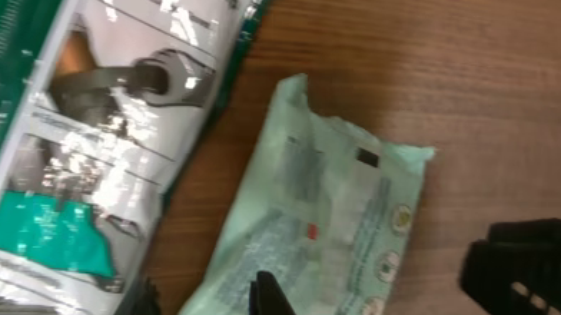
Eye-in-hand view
how far the point at (86,297) from the point at (88,19)
a. 0.040 m
b. 0.027 m
c. 0.090 m
d. 0.060 m
c. 0.090 m
Is the point at (407,278) farther from the camera than the point at (86,297)?
a. No
b. Yes
b. Yes
Can you see whether the point at (286,215) or the point at (16,245) is farther from the camera?
a. the point at (286,215)
b. the point at (16,245)
a. the point at (286,215)
i need the depth for the point at (375,309)
a. 1.172 m
b. 0.351 m
c. 0.192 m
d. 0.642 m
c. 0.192 m
If I'm looking through this camera, how far away is the point at (88,19)?
a. 0.085 m
b. 0.137 m
b. 0.137 m
Please tell me the depth of the point at (209,50) as seen from the camera.
a. 0.284 m
b. 0.087 m
c. 0.157 m
d. 0.515 m
c. 0.157 m
